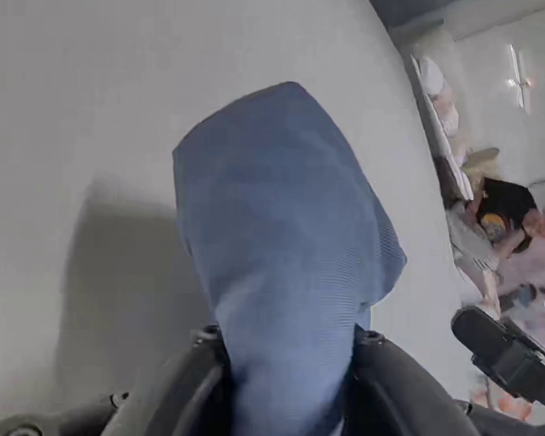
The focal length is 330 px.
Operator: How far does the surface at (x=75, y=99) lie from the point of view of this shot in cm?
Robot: About 12.7 centimetres
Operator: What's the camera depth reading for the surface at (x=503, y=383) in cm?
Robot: About 21.2 centimetres
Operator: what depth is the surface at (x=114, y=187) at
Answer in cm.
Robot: About 13.9 centimetres
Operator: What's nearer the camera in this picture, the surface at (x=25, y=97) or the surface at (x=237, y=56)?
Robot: The surface at (x=25, y=97)
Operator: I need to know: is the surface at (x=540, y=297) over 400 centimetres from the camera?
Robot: Yes
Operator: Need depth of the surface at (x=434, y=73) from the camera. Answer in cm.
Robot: About 258.8 centimetres
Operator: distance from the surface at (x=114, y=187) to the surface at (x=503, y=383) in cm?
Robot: About 32.0 centimetres
